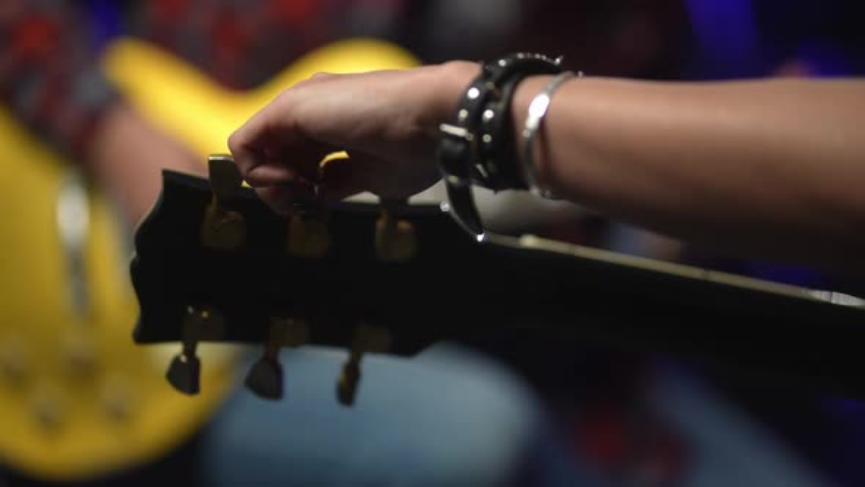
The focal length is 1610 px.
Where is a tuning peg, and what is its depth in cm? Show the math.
Location: (219, 210)
Edge pixels: (223, 154), (223, 250)
Span in the image = 250 - 154 = 96 px
Real span ≈ 4.8 cm
Distance = focal length × real span / span in the image = 1610 × 4.8 / 96 = 80.5 cm
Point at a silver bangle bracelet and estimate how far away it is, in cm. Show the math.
Location: (534, 131)
Edge pixels: (529, 189), (556, 75)
Span in the image = √((556 - 529)² + (189 - 75)²) = 117 px
Real span ≈ 5.2 cm
Distance = focal length × real span / span in the image = 1610 × 5.2 / 117 = 71.6 cm
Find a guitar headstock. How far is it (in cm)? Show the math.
Location: (280, 276)
Edge pixels: (131, 270), (471, 253)
Span in the image = √((471 - 131)² + (270 - 253)²) = 340 px
Real span ≈ 17.9 cm
Distance = focal length × real span / span in the image = 1610 × 17.9 / 340 = 84.8 cm
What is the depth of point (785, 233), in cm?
67.4
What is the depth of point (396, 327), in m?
0.89
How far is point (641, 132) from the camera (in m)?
0.69
